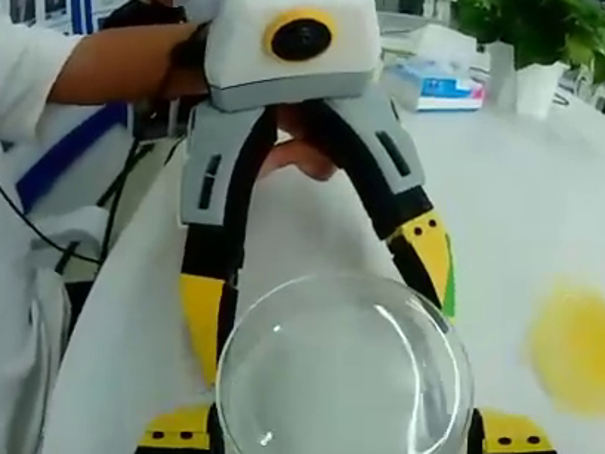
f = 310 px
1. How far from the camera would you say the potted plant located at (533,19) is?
The camera is 0.311 meters from the potted plant located at (533,19).
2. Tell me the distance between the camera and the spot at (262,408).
About 0.110 meters from the camera.
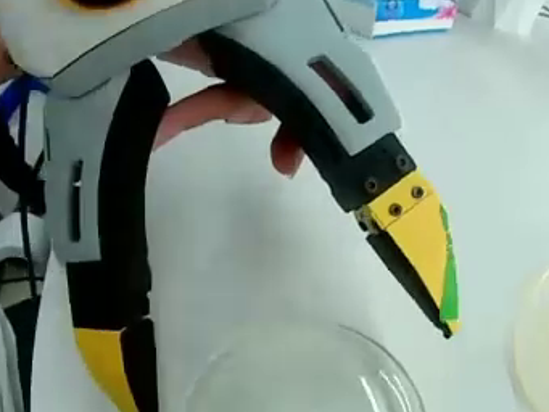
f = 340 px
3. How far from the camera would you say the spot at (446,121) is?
The camera is 0.254 meters from the spot at (446,121).
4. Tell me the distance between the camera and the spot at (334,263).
About 0.182 meters from the camera.
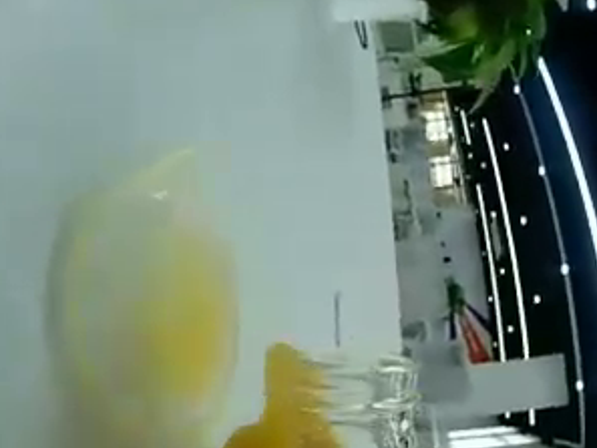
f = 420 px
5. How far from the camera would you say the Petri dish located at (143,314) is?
The camera is 0.121 meters from the Petri dish located at (143,314).
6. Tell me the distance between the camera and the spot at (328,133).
About 0.436 meters from the camera.
